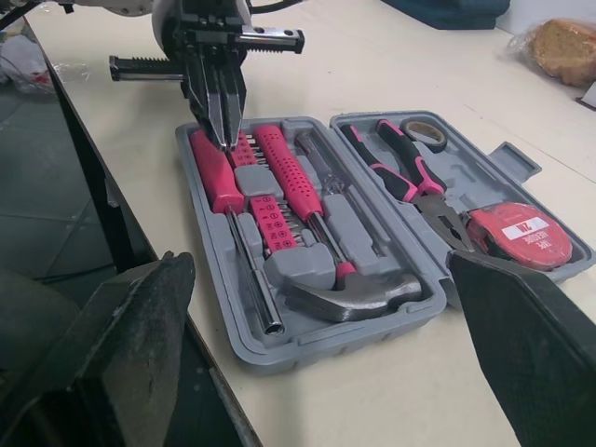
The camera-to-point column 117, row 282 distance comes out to 0.072 metres.
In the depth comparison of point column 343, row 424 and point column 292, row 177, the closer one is point column 343, row 424.
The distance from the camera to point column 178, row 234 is 0.224 metres.
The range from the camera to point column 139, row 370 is 0.061 metres.
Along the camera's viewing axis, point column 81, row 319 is 0.061 metres out.
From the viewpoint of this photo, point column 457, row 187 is 0.288 metres away.
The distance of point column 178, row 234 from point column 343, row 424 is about 0.141 metres.
